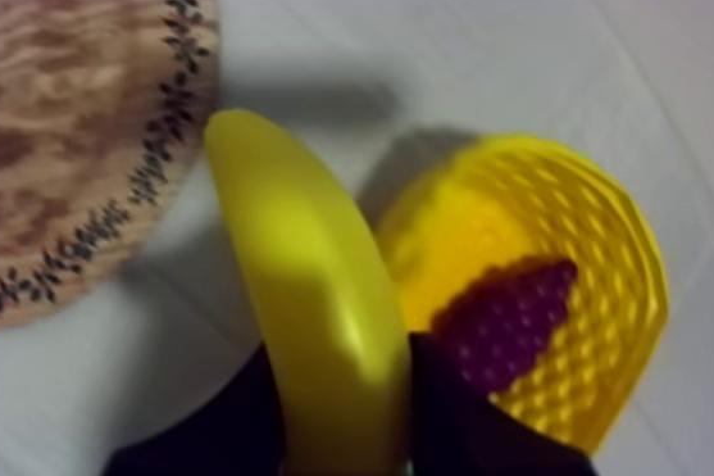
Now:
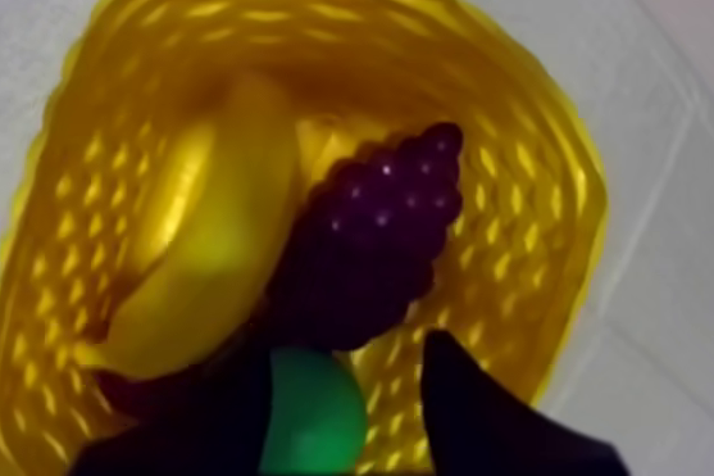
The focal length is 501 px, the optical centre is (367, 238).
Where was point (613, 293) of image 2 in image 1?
hidden
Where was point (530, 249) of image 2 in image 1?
[608, 339]
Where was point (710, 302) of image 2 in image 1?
[701, 390]
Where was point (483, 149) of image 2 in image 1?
[589, 270]
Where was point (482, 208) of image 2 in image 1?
[577, 307]
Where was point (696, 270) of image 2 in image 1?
[695, 364]
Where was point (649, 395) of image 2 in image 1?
[646, 456]
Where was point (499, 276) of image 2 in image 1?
[584, 355]
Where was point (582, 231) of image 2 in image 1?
[647, 334]
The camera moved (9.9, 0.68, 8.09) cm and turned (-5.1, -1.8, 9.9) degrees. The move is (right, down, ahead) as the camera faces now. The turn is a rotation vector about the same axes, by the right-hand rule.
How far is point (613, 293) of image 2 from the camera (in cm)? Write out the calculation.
In image 1: hidden, so can't triangulate
Estimated depth ≈ 29.2 cm
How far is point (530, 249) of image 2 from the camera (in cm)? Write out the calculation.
In image 1: (608, 339)
Lens distortion: too large to triangulate
Estimated depth ≈ 19.8 cm
